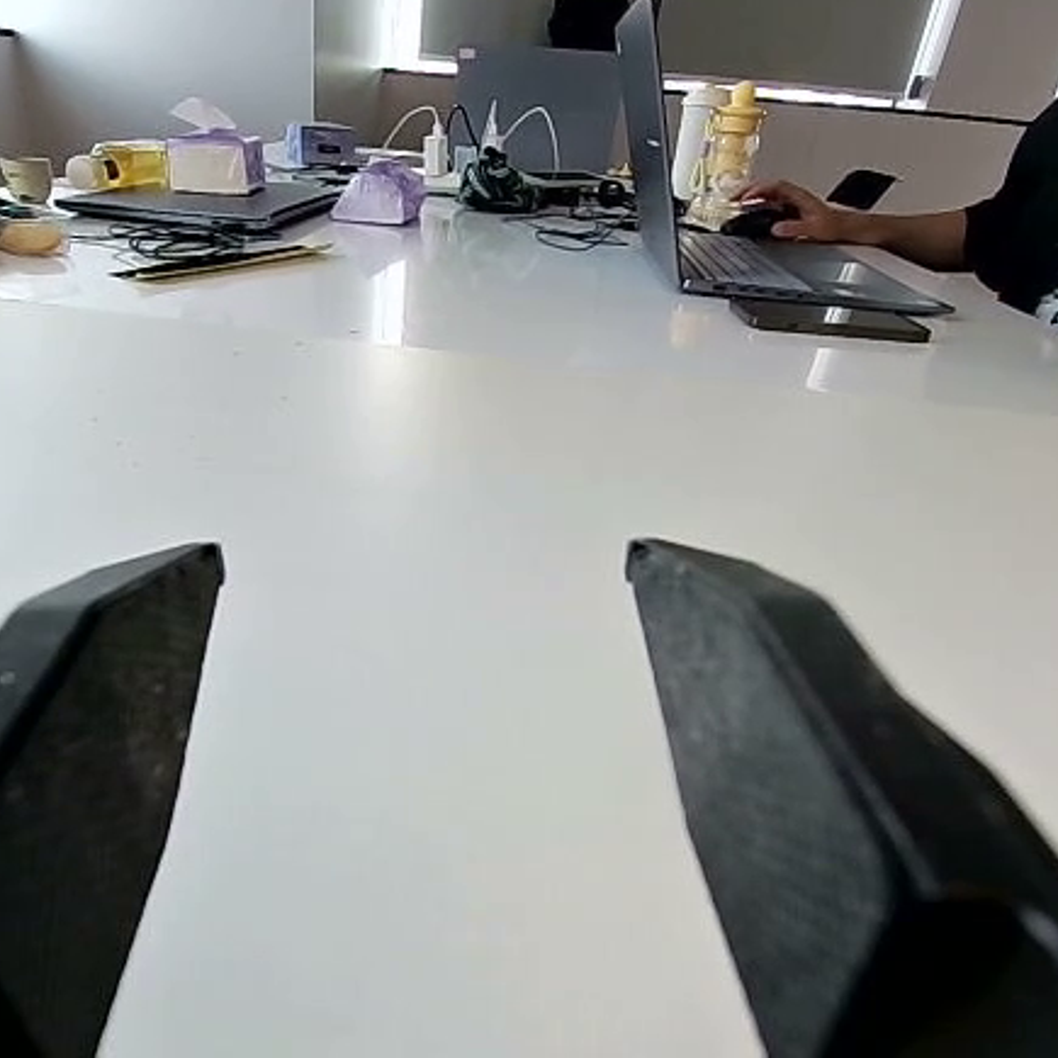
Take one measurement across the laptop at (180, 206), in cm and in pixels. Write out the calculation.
Real span ≈ 29.5 cm
Edges: (59, 206), (331, 206)
Apparent span = 331 − 59 = 272 px
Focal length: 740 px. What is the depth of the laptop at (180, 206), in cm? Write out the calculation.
Depth = focal length × real span / apparent span = 740 × 29.5 / 272 = 80.3 cm
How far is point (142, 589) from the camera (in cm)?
8.0
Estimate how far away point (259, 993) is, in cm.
13.3
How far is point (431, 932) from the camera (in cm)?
14.4
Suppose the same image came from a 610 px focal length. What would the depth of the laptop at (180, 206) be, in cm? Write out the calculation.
Depth = focal length × real span / apparent span = 610 × 29.5 / 272 = 66.2 cm
